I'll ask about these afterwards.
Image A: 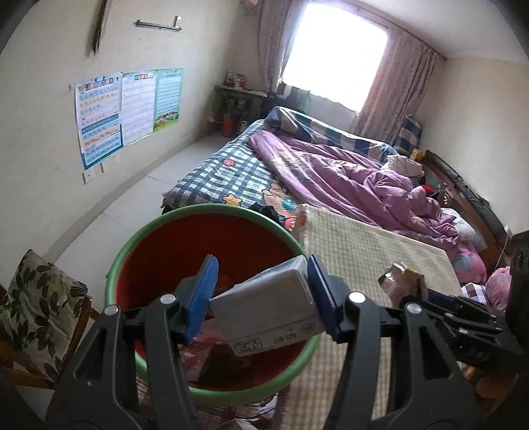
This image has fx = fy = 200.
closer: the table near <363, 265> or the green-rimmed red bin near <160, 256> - the green-rimmed red bin
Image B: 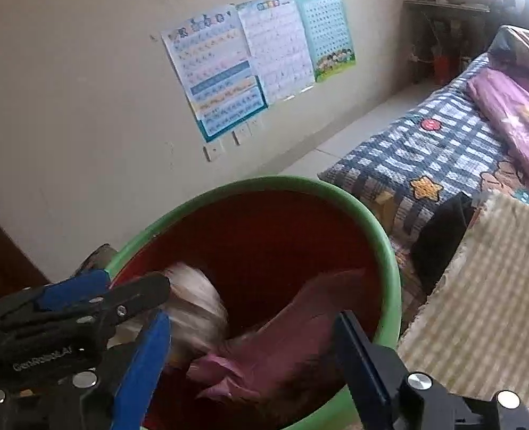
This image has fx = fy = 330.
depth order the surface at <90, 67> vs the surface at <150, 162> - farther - the surface at <150, 162>
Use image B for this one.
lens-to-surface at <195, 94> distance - 136.2 cm
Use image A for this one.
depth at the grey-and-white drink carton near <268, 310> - 9.0 cm
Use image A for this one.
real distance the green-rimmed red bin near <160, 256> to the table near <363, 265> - 34.4 cm
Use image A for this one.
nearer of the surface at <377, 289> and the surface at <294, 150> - the surface at <377, 289>
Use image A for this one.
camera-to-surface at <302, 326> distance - 8.6 cm
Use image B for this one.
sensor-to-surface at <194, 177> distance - 152.9 cm
